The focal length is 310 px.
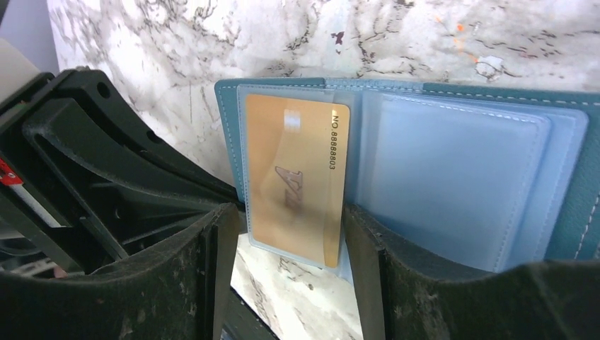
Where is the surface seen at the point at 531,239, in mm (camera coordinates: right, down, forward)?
(74, 22, 98)

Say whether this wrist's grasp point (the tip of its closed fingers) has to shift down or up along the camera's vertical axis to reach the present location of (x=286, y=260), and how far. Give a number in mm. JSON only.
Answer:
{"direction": "down", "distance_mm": 39}

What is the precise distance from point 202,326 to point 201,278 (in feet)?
0.050

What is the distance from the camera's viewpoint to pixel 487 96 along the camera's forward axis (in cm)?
9.9

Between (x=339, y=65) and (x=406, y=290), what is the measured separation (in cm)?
10.4

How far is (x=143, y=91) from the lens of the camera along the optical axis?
285 mm

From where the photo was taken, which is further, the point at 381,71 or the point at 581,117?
the point at 381,71

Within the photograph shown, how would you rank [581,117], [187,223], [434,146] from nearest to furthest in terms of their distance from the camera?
[581,117] < [434,146] < [187,223]

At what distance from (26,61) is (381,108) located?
16.3 cm

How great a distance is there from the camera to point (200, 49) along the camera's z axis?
0.681ft

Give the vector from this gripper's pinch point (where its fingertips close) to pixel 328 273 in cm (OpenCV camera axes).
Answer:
(2.1, 4.0, 2.8)

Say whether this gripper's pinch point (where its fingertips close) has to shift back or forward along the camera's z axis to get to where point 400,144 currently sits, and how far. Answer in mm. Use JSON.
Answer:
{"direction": "back", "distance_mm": 30}

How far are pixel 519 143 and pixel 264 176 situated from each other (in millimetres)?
109

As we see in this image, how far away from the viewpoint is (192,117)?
236 mm

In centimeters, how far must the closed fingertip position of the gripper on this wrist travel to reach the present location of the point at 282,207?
1.2

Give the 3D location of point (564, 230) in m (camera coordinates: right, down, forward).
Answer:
(0.080, 0.018, 0.092)

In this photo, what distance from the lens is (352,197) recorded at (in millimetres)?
142

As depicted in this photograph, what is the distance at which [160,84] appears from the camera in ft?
0.848

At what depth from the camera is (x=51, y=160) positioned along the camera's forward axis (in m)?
0.124

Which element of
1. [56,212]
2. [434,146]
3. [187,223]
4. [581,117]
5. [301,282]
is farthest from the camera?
[301,282]

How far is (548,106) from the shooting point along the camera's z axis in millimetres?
89

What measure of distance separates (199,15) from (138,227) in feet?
0.451

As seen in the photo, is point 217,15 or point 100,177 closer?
point 100,177

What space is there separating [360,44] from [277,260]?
14.4 cm

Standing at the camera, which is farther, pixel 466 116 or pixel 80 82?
pixel 80 82

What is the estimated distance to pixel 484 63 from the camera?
0.330ft

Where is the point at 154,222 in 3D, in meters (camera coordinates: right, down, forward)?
(-0.082, 0.028, 0.171)
